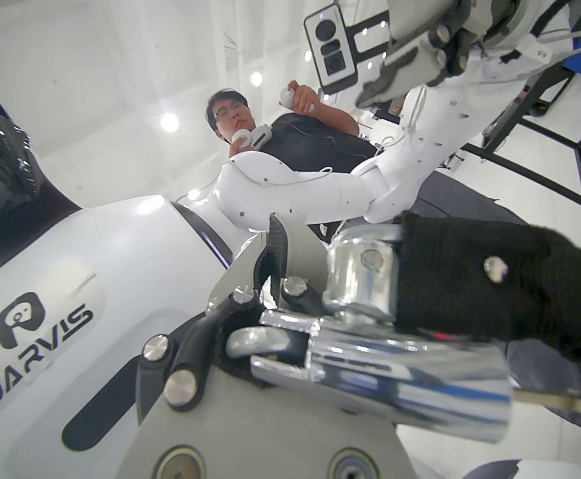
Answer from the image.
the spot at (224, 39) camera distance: 296.2 cm
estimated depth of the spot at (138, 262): 17.1 cm
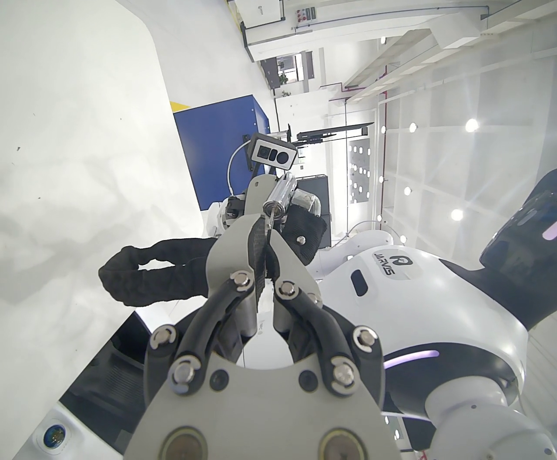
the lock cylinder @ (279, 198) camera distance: 17.4 cm
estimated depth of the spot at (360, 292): 34.9 cm
